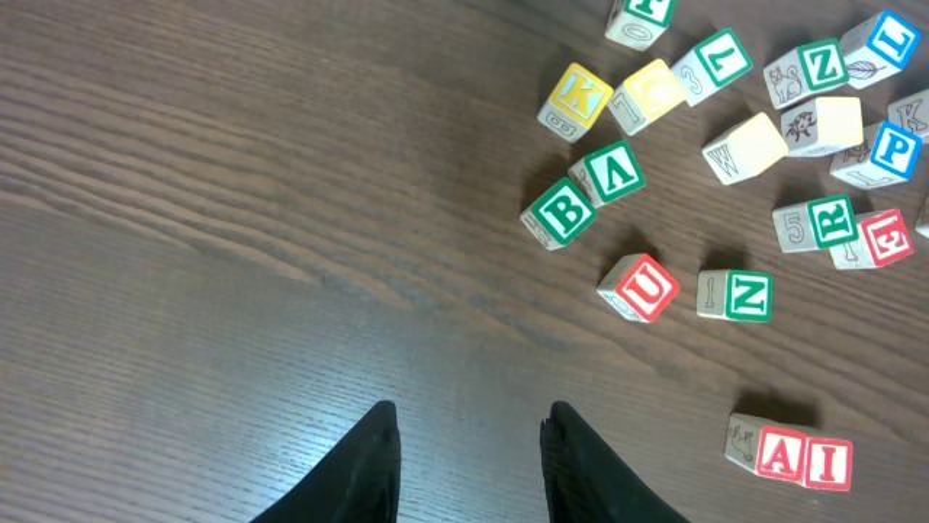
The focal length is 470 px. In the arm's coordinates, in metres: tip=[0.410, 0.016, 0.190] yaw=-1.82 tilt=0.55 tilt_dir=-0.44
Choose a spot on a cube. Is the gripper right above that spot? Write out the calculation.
Cube: pixel (807, 71)
Going straight down, the gripper lands at: (429, 343)
Offset right in the picture ≈ 0.232 m
Offset up in the picture ≈ 0.171 m
Picture right, in the arm's axes = (cos(yaw), sin(yaw)) = (cos(-1.82), sin(-1.82)) = (-0.247, -0.969)
Picture up, in the arm's axes = (-sin(yaw), cos(yaw)) = (0.969, -0.247)
Move = offset right × picture right + offset up × picture up = 0.232 × (-0.247, -0.969) + 0.171 × (0.969, -0.247) = (0.108, -0.267) m
New position = tip + move = (0.410, 0.016) + (0.108, -0.267) = (0.518, -0.251) m
Distance to move = √(0.108² + (-0.267)²) = 0.288 m
Lined up (within 0.02 m)? 0.288 ≥ 0.02, so no
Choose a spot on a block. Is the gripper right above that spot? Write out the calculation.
Block: pixel (578, 99)
Going straight down, the gripper lands at: (429, 343)
Offset right in the picture ≈ 0.083 m
Offset up in the picture ≈ 0.144 m
Picture right, in the arm's axes = (cos(yaw), sin(yaw)) = (cos(-1.82), sin(-1.82)) = (-0.247, -0.969)
Picture up, in the arm's axes = (-sin(yaw), cos(yaw)) = (0.969, -0.247)
Move = offset right × picture right + offset up × picture up = 0.083 × (-0.247, -0.969) + 0.144 × (0.969, -0.247) = (0.119, -0.116) m
New position = tip + move = (0.410, 0.016) + (0.119, -0.116) = (0.529, -0.100) m
Distance to move = √(0.119² + (-0.116)²) = 0.166 m
Lined up (within 0.02 m)? 0.166 ≥ 0.02, so no
